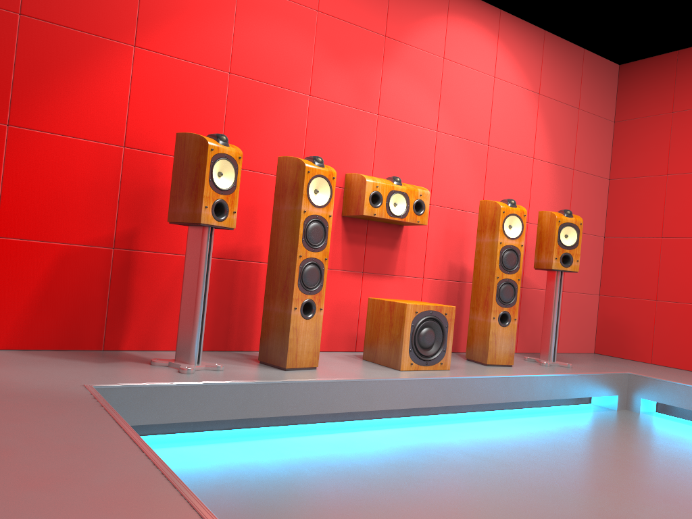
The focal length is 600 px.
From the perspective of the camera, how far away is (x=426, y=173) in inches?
158

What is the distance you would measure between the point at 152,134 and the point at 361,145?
128 cm

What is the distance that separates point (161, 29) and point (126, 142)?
61 cm

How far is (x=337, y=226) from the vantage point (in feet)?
11.9

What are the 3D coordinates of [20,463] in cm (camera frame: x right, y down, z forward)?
(-73, 46, 134)

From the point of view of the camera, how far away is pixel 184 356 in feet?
8.76

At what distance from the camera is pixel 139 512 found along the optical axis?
3.77ft

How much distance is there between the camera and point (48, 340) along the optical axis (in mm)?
2783

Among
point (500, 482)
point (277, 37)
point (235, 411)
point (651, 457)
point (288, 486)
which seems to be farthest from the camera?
point (277, 37)

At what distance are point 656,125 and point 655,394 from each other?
2.25 metres

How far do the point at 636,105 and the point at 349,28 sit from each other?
279 centimetres

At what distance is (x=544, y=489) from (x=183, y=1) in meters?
2.82

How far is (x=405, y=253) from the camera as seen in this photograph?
12.9 ft

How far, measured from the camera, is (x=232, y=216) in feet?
8.88

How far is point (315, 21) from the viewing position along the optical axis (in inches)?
138

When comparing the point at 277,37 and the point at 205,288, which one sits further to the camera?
the point at 277,37

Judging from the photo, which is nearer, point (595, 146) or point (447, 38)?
point (447, 38)

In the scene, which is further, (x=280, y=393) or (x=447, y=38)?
(x=447, y=38)

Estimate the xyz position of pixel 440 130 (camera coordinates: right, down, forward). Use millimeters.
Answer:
(646, -876, 4076)

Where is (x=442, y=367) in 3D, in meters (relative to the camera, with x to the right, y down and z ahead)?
(0.53, 0.60, 3.33)

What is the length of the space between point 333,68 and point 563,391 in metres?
2.40

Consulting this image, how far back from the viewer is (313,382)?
2.66 m

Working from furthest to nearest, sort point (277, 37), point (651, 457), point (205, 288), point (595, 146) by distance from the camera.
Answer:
1. point (595, 146)
2. point (277, 37)
3. point (651, 457)
4. point (205, 288)
